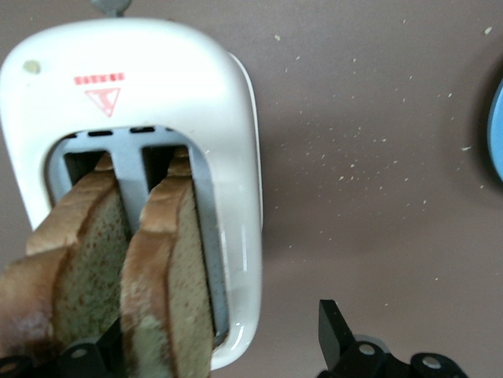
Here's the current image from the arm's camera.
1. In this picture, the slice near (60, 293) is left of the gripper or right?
Left, I think.
